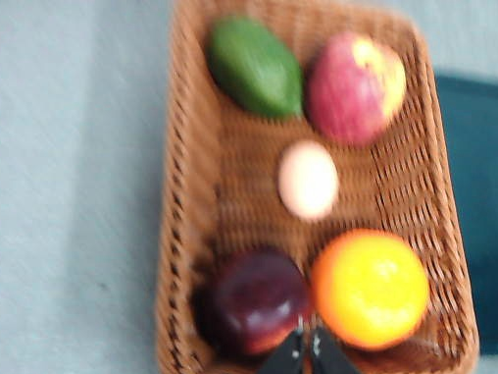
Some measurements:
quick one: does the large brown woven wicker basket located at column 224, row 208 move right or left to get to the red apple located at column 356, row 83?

Right

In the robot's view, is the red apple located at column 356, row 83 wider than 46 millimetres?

Yes

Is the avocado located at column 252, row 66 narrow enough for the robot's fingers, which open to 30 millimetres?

No

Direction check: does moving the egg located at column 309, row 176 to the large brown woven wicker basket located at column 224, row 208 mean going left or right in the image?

Left

